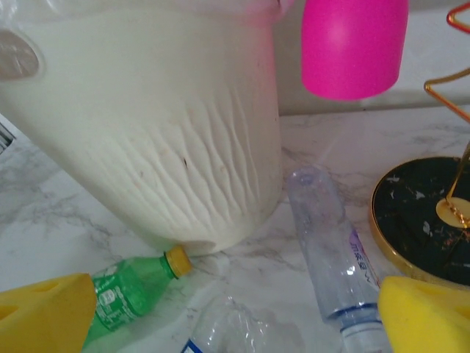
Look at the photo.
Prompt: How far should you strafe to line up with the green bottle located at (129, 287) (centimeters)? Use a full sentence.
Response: The horizontal offset in the image from the tool tip to the green bottle located at (129, 287) is 10.2 centimeters to the left.

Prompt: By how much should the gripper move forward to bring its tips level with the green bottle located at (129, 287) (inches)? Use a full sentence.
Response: Only counting the approach direction, the green bottle located at (129, 287) is forward of the fingertip plane by 5.3 inches.

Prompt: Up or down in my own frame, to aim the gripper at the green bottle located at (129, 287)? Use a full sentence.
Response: In the gripper's frame, the vertical direction toward the green bottle located at (129, 287) is down.

